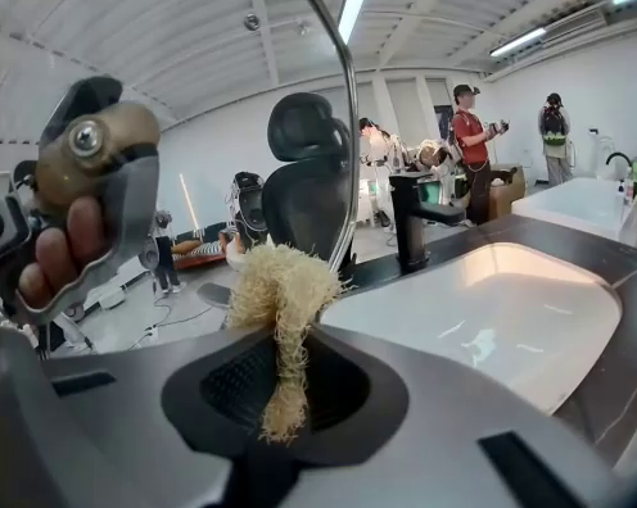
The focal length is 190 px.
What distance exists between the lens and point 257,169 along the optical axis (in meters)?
3.05

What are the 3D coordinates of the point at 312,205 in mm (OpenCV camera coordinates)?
(-12, -110, 434)

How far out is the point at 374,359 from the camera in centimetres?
7.1

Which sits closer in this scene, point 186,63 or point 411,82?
point 186,63

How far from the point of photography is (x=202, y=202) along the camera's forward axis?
10.281 ft

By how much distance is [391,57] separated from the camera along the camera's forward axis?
7.099 ft

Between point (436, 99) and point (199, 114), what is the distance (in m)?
4.70

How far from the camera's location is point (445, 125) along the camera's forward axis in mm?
3181

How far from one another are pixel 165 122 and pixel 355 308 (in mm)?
4140

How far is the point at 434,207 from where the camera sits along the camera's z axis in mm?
295

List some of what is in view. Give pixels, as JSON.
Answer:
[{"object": "pale yellow fibre scrubber", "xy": [279, 287]}]

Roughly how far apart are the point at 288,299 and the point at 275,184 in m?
0.31

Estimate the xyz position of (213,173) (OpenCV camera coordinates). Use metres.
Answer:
(-1.875, -1.421, 2.984)

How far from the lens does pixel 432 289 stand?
34.9 centimetres

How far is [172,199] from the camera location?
303.1cm

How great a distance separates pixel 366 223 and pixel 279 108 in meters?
2.92

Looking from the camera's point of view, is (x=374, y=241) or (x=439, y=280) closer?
(x=439, y=280)

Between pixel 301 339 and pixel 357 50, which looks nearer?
pixel 301 339
